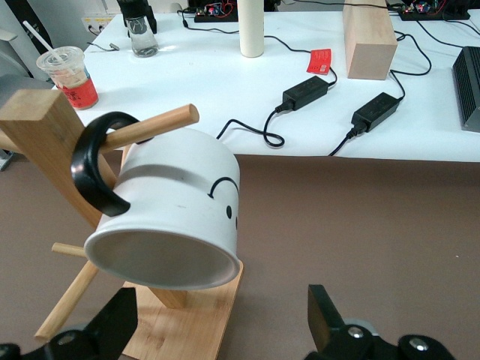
required vertical fingertip shift to the cup near x=176, y=210, wrist frame = up: 4.8 cm
left or right from the fingertips to the cup near x=176, y=210 = left
